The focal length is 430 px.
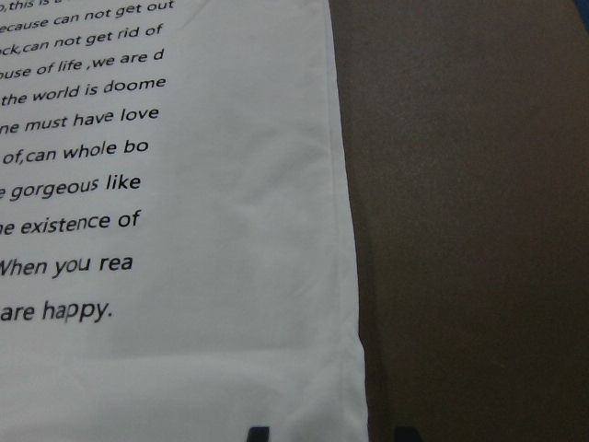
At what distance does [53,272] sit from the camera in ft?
0.680

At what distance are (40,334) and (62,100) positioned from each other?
141 mm

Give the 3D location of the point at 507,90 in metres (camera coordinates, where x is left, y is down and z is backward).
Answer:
(-0.107, -0.065, -0.215)

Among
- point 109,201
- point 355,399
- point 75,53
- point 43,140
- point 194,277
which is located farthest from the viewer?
point 75,53

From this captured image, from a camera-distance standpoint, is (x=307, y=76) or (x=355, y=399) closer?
(x=355, y=399)

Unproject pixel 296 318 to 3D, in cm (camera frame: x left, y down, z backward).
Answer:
(0.0, 4.2, -18.0)

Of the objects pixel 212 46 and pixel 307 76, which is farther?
pixel 212 46

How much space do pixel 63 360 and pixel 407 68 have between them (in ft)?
0.727

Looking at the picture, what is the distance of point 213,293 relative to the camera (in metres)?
0.191

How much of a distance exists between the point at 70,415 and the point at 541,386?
0.188 meters

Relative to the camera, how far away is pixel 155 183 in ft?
0.725

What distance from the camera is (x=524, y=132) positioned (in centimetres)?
20.4

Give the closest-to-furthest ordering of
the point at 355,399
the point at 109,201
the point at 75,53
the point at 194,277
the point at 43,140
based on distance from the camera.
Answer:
the point at 355,399, the point at 194,277, the point at 109,201, the point at 43,140, the point at 75,53

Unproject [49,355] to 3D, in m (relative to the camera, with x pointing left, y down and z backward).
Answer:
(0.110, 0.061, -0.190)

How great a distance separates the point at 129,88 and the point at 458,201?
0.641 ft

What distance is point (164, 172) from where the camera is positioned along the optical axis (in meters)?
0.223

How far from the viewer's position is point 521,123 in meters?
0.206

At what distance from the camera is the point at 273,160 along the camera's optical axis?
215 millimetres

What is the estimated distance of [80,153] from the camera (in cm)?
23.7

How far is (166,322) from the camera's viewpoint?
0.189 meters

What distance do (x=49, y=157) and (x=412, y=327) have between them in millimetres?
212

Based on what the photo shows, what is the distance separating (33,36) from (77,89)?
0.069 m

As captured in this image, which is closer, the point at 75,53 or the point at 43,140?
the point at 43,140
